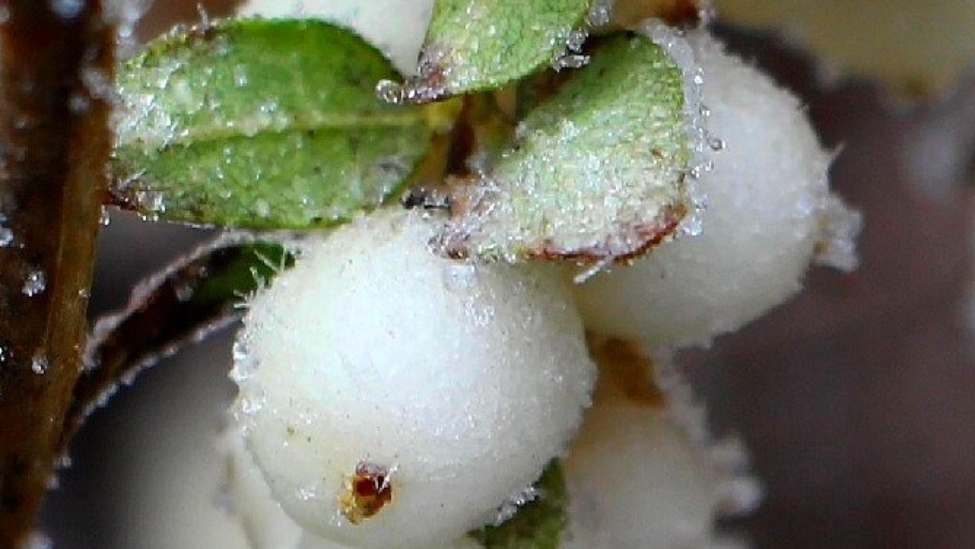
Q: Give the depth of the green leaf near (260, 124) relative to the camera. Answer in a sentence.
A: The range from the camera to the green leaf near (260, 124) is 93 millimetres.
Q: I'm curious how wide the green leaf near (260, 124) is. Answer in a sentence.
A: A gripper closing on the green leaf near (260, 124) needs an opening of about 7 millimetres.
